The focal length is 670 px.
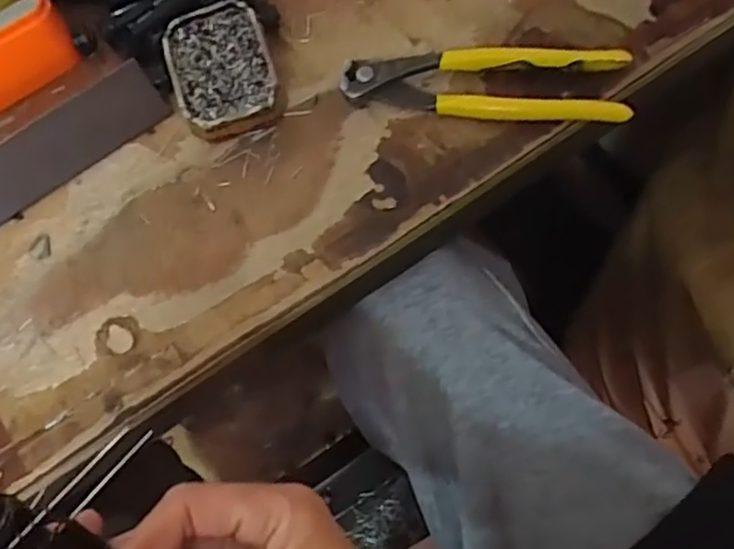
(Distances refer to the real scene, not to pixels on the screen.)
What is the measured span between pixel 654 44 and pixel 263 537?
0.35 meters

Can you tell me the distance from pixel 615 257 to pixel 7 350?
0.55 m

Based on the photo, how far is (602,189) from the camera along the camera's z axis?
1.01m

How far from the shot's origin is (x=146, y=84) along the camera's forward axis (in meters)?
0.41

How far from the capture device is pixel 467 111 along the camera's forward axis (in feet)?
1.28

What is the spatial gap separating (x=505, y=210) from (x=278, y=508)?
0.92 meters

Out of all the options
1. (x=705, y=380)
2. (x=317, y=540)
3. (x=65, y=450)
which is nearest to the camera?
(x=317, y=540)

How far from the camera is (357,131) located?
40.1cm

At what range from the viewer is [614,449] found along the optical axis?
0.39 metres

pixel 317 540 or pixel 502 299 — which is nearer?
pixel 317 540

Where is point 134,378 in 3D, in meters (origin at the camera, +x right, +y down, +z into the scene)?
(-0.124, 0.055, 0.357)

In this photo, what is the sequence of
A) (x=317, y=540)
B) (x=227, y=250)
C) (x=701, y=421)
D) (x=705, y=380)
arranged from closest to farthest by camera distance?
1. (x=317, y=540)
2. (x=227, y=250)
3. (x=705, y=380)
4. (x=701, y=421)

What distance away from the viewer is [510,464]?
1.321ft

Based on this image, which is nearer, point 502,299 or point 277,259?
point 277,259

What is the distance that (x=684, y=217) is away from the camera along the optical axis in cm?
54.8

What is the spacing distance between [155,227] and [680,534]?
443mm

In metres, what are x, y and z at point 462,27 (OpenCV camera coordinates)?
(0.060, -0.156, 0.421)

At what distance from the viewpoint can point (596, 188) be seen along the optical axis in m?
1.02

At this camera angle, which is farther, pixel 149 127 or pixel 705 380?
pixel 705 380

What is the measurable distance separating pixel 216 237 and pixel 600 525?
27.7 cm

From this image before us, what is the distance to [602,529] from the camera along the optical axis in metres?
0.38

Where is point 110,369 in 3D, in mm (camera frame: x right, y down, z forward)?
(-139, 52, 361)

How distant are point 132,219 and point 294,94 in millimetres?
126
